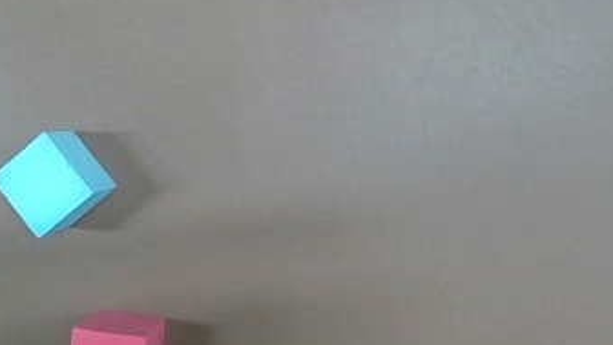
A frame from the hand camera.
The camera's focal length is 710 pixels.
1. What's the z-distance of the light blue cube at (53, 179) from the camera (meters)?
0.54m.
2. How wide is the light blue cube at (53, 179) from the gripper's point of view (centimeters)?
7cm.
